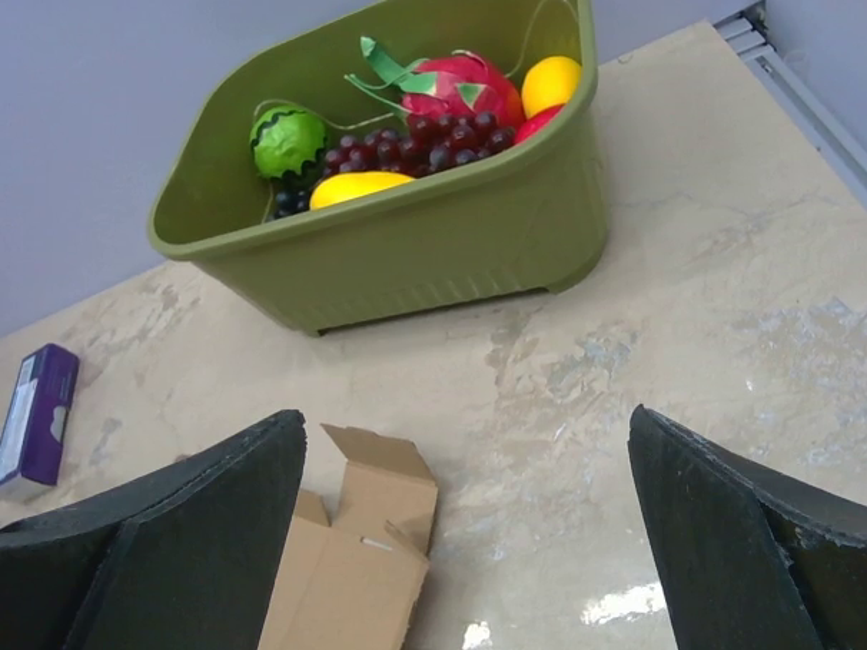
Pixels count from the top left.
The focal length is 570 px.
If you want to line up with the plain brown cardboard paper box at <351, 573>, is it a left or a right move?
The plain brown cardboard paper box at <351, 573> is positioned to the gripper's left.
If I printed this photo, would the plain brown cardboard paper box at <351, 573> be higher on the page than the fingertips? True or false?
False.
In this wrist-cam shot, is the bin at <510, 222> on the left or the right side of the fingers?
Relative to the gripper, the bin at <510, 222> is on the right.
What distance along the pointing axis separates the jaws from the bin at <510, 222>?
Along the tool axis, the bin at <510, 222> sits beyond the tool tip by 9.4 inches.
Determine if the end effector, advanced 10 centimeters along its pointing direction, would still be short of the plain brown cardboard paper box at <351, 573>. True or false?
false
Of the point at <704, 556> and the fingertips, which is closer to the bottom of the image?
The point at <704, 556> is closer to the bottom edge than the fingertips.
